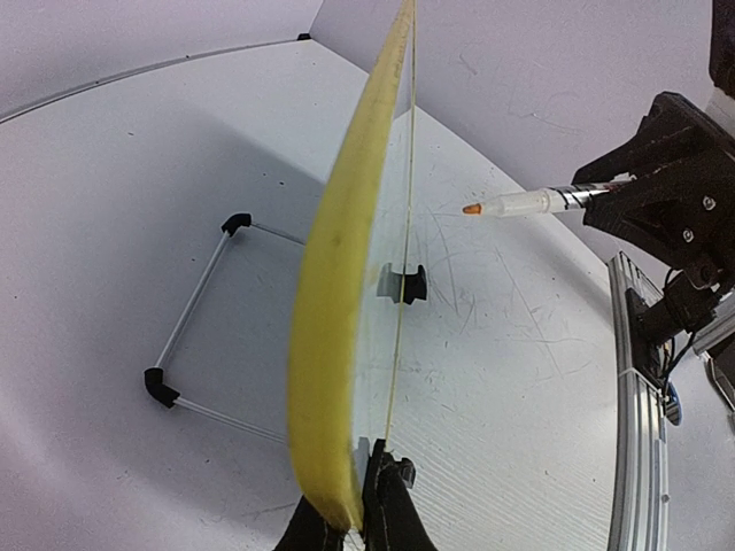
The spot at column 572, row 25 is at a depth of 49 centimetres.
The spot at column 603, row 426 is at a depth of 36 centimetres.
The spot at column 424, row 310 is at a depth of 35 centimetres.
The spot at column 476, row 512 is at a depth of 24 centimetres.
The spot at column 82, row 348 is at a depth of 20 centimetres.
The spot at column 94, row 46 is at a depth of 33 centimetres.
